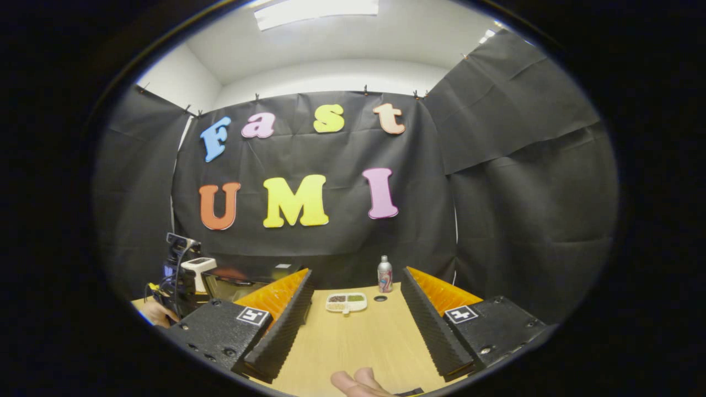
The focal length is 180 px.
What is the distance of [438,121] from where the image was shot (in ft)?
3.790

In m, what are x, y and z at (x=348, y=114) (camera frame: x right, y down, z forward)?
(-0.039, -0.698, 1.115)

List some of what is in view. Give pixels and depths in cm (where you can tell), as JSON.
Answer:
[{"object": "table", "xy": [353, 342]}, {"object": "divided tray", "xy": [346, 301], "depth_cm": 69.0}, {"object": "bottle", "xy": [384, 274], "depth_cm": 78.3}]

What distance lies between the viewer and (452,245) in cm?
106.8

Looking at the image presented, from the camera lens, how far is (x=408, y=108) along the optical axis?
48.07 inches

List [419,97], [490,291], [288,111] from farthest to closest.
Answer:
1. [419,97]
2. [288,111]
3. [490,291]

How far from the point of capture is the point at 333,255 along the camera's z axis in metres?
0.968

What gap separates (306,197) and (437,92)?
137.7cm

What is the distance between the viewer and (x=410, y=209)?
1.086 metres

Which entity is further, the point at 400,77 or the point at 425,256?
the point at 400,77

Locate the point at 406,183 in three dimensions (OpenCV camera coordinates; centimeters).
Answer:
(33.7, -14.1, 111.1)

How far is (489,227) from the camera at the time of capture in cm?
79.7

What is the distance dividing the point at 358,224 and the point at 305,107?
0.963 m

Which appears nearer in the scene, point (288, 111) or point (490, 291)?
point (490, 291)

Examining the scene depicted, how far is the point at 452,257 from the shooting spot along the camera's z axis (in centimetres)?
105.6

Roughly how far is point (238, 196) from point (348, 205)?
67.2 cm

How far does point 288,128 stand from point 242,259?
0.977m

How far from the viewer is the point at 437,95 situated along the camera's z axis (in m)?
1.083
